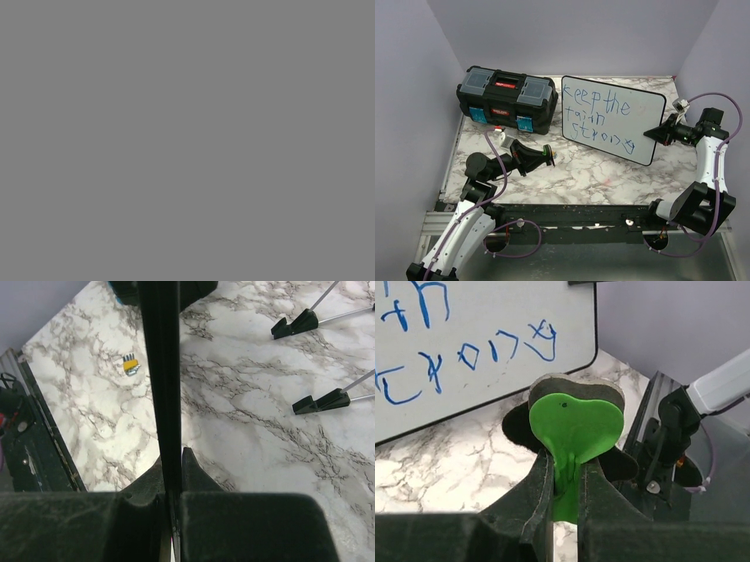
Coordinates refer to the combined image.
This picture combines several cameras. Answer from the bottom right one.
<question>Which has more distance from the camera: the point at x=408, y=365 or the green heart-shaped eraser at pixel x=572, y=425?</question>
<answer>I'd go with the point at x=408, y=365.</answer>
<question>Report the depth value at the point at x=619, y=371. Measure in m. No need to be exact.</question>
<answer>Depth: 0.78 metres.</answer>
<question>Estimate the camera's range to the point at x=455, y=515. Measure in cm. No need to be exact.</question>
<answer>Somewhere near 4 centimetres.</answer>
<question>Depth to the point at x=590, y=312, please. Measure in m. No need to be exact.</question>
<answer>Close to 0.49 metres.</answer>
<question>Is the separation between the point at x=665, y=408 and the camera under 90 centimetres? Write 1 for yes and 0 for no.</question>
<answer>1</answer>
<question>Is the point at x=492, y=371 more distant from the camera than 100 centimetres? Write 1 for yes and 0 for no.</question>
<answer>0</answer>
